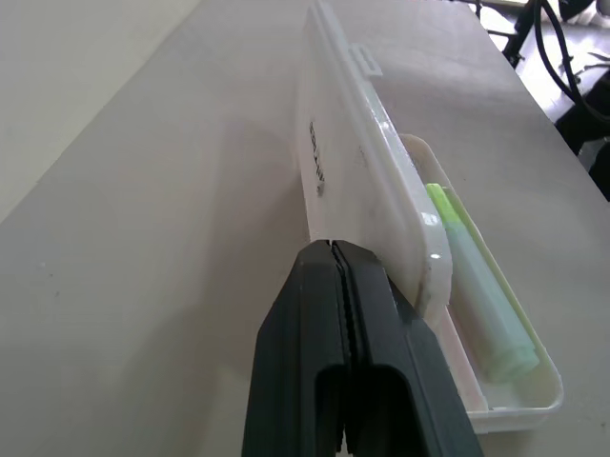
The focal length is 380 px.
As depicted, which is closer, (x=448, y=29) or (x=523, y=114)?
(x=523, y=114)

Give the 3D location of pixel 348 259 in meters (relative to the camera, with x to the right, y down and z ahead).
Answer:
(0.010, 0.006, 0.082)

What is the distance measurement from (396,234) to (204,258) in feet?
0.44

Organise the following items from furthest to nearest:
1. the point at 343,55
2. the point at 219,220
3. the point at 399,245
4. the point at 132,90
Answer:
1. the point at 132,90
2. the point at 219,220
3. the point at 343,55
4. the point at 399,245

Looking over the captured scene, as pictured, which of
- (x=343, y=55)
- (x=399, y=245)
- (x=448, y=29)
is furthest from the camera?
(x=448, y=29)

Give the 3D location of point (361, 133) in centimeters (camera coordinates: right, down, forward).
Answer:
(1.7, -2.9, 11.0)

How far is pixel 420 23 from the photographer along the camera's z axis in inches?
18.88

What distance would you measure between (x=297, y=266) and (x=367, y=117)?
0.06 metres

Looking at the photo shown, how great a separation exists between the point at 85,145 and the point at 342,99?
0.21m

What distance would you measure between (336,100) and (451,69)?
32.7cm

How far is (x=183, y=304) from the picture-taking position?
175 mm

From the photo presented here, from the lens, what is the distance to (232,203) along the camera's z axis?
0.754 feet

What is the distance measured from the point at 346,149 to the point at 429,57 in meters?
0.36

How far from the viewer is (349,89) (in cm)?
12.5

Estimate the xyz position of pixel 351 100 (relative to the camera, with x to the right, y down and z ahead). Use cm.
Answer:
(1.6, -4.3, 12.1)

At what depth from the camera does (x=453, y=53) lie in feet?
1.40

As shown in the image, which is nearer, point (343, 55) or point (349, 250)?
point (349, 250)

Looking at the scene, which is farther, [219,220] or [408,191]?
[219,220]

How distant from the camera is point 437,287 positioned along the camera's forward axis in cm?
7.8

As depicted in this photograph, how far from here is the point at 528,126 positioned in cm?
33.6

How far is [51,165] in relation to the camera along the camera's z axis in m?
0.24

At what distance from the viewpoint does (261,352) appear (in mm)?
64
